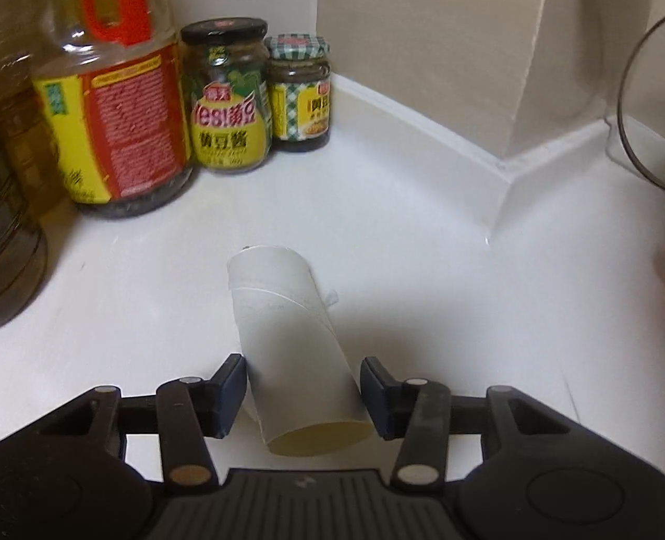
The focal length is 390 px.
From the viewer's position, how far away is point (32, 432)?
0.060 meters

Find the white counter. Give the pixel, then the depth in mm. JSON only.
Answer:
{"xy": [471, 315], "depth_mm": 228}

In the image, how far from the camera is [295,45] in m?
0.278

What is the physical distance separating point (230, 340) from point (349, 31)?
0.283m

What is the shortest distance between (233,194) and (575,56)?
0.985ft

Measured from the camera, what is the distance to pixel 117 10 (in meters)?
0.168

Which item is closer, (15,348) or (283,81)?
(15,348)

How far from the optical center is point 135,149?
22.7 centimetres

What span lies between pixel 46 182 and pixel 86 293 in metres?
0.125

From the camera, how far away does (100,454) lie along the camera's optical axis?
0.058 meters

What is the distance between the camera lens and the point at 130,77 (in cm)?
19.4

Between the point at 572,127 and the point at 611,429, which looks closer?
the point at 611,429

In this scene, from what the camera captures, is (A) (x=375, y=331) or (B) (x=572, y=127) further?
(B) (x=572, y=127)

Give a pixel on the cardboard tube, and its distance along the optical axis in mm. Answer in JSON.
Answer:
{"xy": [297, 352], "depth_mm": 147}

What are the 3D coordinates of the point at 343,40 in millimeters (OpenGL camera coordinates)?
(14, 212, -319)

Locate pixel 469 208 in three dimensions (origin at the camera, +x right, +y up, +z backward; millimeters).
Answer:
(102, 45, -277)

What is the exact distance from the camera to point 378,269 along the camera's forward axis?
0.814 ft

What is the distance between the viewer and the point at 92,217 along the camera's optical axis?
262 mm

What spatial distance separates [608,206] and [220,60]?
0.406 m
